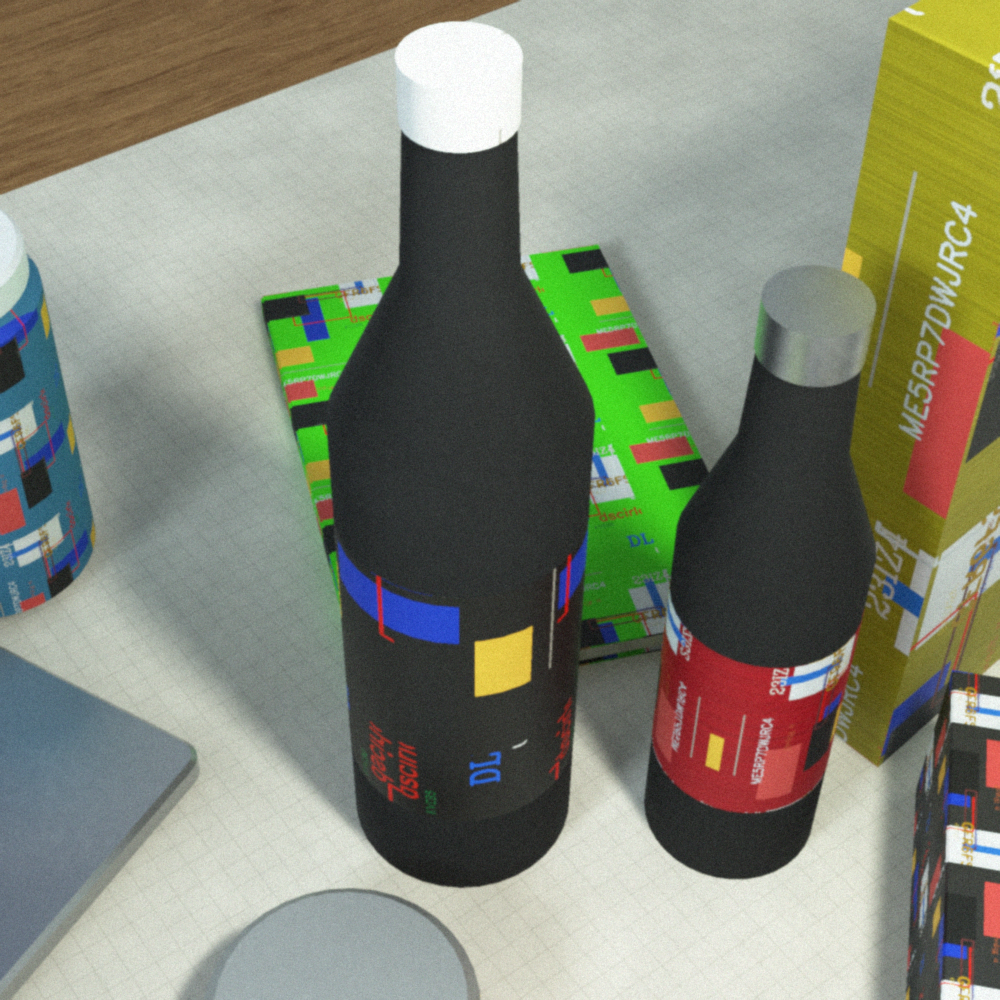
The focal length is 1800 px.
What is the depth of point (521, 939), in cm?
60.0
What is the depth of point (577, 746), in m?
0.66
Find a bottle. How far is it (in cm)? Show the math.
Location: (461, 497)
Edge pixels: (328, 446), (591, 463)
Apparent size = √((591 − 328)² + (463 − 446)²) = 264 px
True size ≈ 7.3 cm
Depth = focal length × true size ÷ apparent size = 1800 × 7.3 ÷ 264 = 49.8 cm
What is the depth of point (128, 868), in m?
0.62
